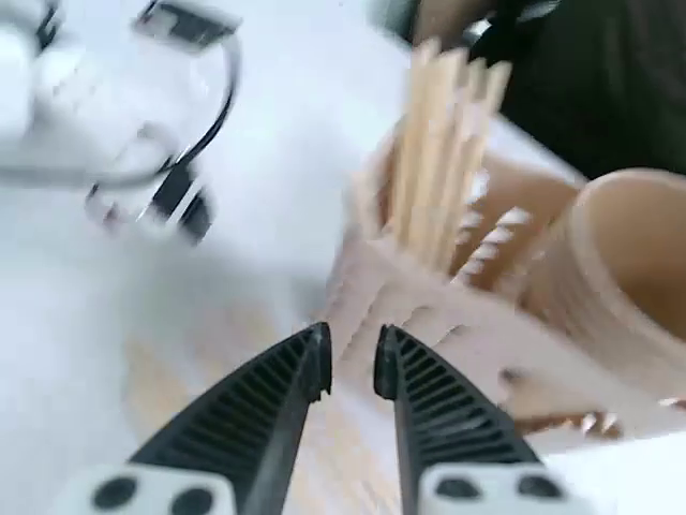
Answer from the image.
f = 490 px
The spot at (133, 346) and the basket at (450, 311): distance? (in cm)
19.7 centimeters
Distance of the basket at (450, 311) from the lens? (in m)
0.184 meters
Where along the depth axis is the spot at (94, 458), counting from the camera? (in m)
0.258 meters
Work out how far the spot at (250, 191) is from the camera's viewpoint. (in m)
0.358 meters
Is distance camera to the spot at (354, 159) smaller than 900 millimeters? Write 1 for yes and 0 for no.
1
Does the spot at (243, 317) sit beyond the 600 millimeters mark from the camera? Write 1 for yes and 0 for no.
0
